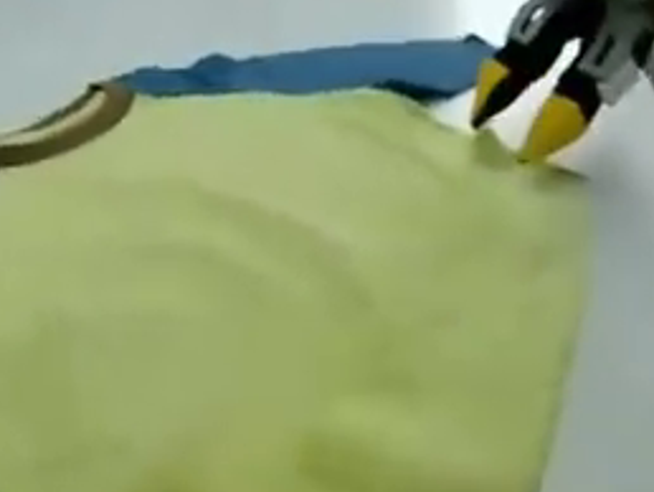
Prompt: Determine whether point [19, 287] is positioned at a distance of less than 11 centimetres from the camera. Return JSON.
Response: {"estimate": false}

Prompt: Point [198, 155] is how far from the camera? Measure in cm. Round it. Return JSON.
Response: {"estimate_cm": 29}

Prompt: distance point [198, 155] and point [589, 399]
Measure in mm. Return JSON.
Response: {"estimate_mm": 226}

